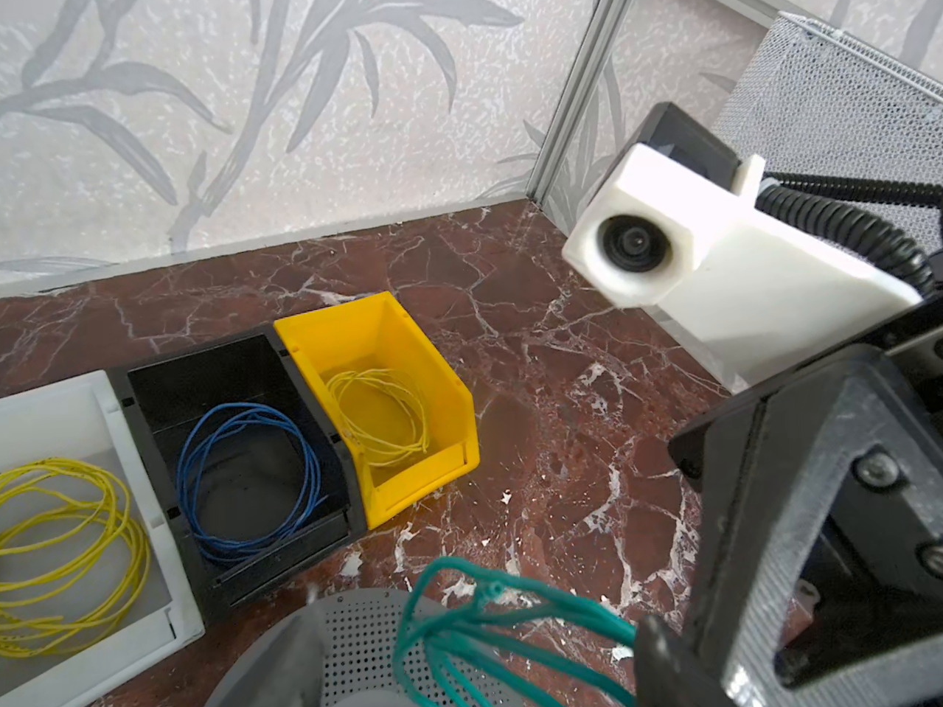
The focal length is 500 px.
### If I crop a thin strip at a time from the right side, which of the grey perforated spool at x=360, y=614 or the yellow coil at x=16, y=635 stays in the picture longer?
the yellow coil

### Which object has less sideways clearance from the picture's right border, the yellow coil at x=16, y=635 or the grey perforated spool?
the grey perforated spool

